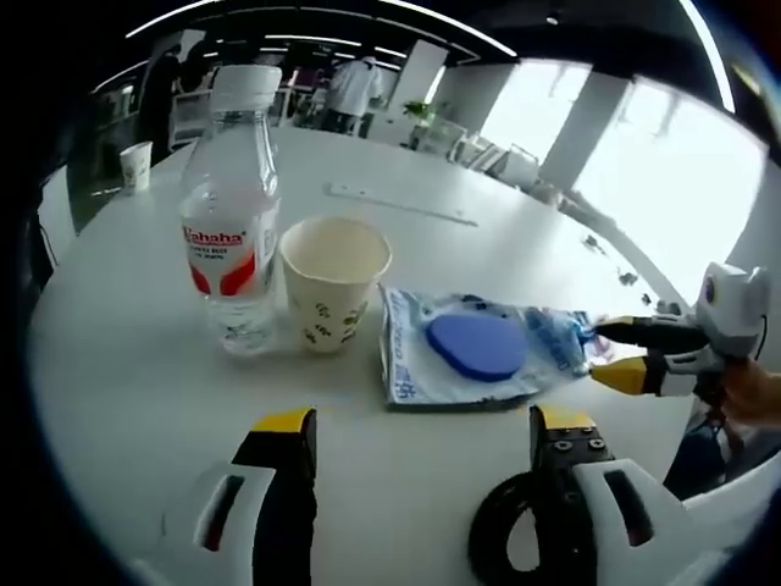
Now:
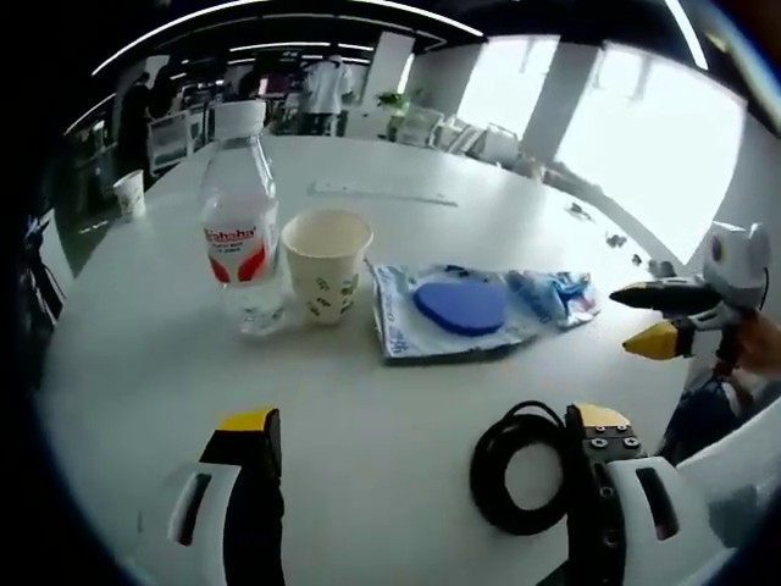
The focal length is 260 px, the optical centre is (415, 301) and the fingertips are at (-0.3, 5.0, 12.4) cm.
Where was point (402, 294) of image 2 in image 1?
[413, 327]
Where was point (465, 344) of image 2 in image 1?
[478, 392]
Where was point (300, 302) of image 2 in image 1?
[296, 324]
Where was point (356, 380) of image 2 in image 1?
[353, 423]
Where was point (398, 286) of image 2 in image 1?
[411, 316]
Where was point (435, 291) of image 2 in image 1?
[450, 324]
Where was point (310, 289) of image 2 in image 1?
[308, 315]
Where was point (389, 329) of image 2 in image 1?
[396, 368]
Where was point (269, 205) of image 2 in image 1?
[266, 205]
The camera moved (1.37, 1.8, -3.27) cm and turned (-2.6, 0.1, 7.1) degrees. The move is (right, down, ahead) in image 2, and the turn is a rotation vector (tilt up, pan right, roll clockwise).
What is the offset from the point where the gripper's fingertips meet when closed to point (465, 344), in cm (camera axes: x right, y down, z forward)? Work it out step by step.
Same point in image 1: (478, 392)
Lens distortion: too large to triangulate
Depth: about 23.4 cm
Right of the camera: about 4.6 cm
Down from the camera: about 4.0 cm
Offset = (right, down, depth) - fingertips = (4.6, 4.0, 23.4) - (-0.3, 5.0, 12.4) = (4.9, -1.0, 11.0) cm
Between the fingers? no
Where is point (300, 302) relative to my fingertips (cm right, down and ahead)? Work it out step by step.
Same point in image 1: (296, 324)
Lens distortion: too large to triangulate
Depth: about 19.8 cm
Right of the camera: about -9.4 cm
Down from the camera: about 0.1 cm
Offset = (right, down, depth) - fingertips = (-9.4, 0.1, 19.8) - (-0.3, 5.0, 12.4) = (-9.1, -4.9, 7.4) cm
Between the fingers? no
